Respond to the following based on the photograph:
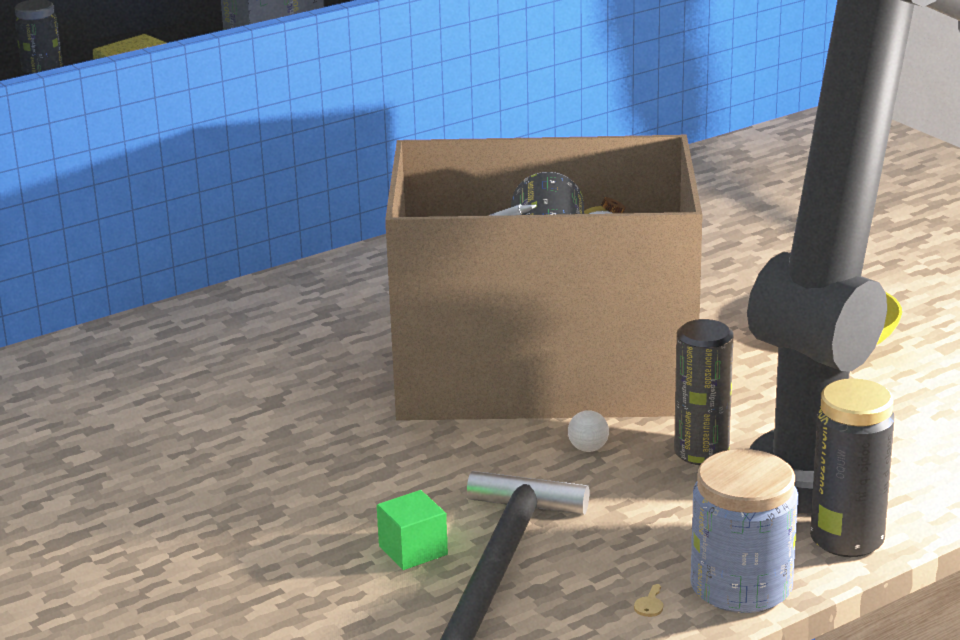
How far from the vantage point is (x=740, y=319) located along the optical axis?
2.16 m

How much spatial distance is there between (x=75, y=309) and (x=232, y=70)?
1.030ft

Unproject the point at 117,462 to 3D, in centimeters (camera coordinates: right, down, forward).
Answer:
(-35.2, 13.8, 192.5)

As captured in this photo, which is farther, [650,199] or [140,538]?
[650,199]

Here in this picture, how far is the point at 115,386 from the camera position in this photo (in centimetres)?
206.0

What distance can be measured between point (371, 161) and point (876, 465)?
0.84 meters

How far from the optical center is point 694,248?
1889 mm

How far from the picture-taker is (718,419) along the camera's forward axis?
186.6 centimetres

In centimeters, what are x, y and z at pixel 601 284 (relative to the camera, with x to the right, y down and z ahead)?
(11.7, -3.4, 190.9)

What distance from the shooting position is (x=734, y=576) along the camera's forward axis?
1657 millimetres

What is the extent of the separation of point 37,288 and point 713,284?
0.75m

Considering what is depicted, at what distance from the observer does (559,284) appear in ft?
6.26

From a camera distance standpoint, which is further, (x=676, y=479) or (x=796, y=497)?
(x=676, y=479)

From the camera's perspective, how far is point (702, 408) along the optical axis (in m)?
1.86

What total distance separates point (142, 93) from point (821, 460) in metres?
0.85

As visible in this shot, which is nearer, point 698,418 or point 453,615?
point 453,615

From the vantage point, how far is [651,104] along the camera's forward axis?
8.330 ft
